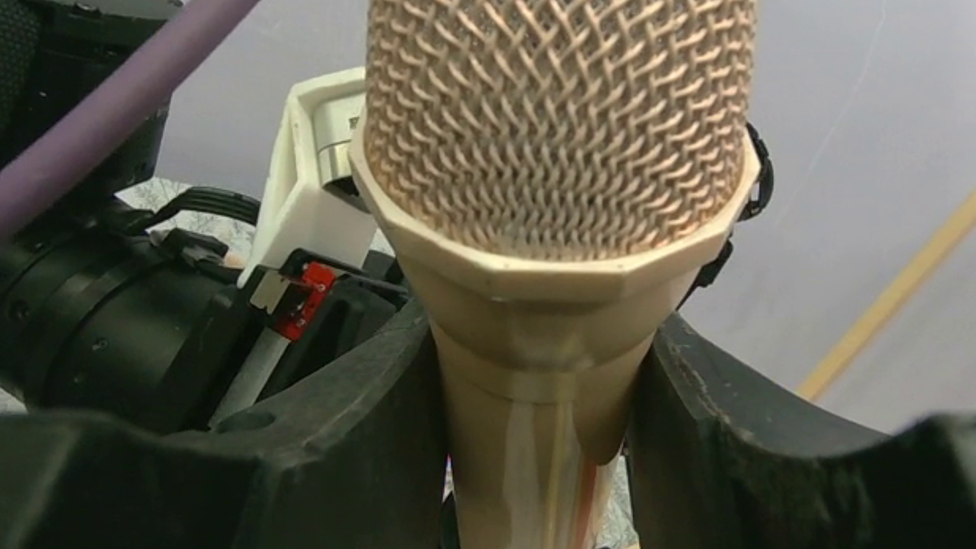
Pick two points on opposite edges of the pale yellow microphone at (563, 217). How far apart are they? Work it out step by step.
True size ≈ 4.0 cm
Opposite edges: (377, 217), (734, 217)
Size in the image = 734 - 377 = 357 px
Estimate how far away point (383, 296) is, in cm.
16.5
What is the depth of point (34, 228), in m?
0.184
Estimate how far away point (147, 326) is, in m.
0.174
